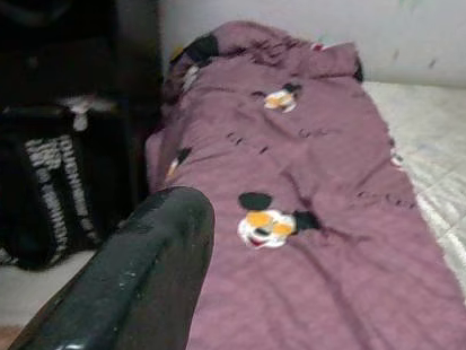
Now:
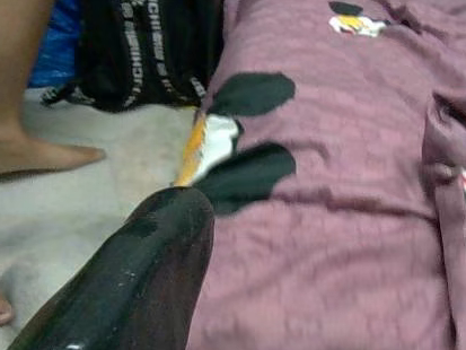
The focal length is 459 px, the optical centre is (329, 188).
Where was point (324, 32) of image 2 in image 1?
[231, 252]
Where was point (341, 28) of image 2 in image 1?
[249, 237]
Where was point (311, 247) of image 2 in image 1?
out of view
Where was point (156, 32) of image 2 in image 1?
[76, 190]
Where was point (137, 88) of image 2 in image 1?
[62, 246]
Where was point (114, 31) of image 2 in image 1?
[31, 195]
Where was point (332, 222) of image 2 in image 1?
out of view
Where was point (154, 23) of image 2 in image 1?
[73, 182]
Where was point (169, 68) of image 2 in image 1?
[94, 220]
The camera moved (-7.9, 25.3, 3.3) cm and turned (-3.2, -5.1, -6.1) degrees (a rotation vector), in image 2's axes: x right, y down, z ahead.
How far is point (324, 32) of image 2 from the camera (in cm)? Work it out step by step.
Match in image 1: (231, 252)
Lens distortion: small
Corrected for the turn = (231, 252) rotated by (3.2, 5.1, 6.1) degrees = (269, 217)
Disparity in y = 217 − 32 = 185 px
Pixels from centre = 217 − 188 = 29 px
Depth = (focal length × move down − pixels from centre × move ahead) / disparity = (459 × 25.3 − 29 × 3.3) / 185 = (11612.7 − 95.7) / 185 = 11517 / 185 = 62.3 cm
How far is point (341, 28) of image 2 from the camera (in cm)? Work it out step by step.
Match in image 1: (249, 237)
Lens distortion: small
Corrected for the turn = (249, 237) rotated by (3.2, 5.1, 6.1) degrees = (287, 204)
Disparity in y = 204 − 28 = 176 px
Pixels from centre = 204 − 188 = 16 px
Depth = (focal length × move down − pixels from centre × move ahead) / disparity = (459 × 25.3 − 16 × 3.3) / 176 = (11612.7 − 52.8) / 176 = 11559.9 / 176 = 65.7 cm
